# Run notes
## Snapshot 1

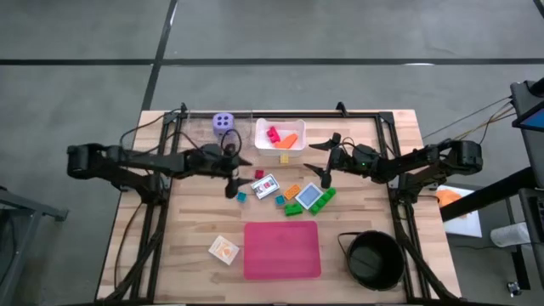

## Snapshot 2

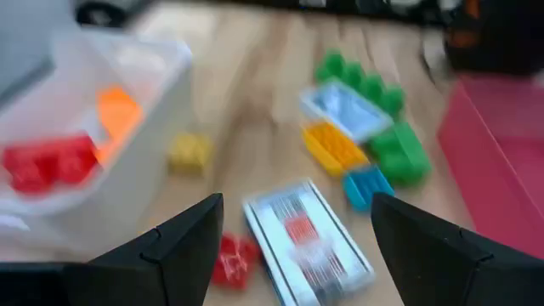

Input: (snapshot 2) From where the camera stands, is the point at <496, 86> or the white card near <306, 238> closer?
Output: the white card near <306, 238>
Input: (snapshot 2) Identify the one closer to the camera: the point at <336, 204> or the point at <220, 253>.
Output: the point at <220, 253>
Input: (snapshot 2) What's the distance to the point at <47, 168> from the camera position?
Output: 22.6 cm
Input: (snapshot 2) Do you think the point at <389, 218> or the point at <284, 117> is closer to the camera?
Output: the point at <389, 218>
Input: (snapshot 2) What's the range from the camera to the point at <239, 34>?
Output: 46.4 cm
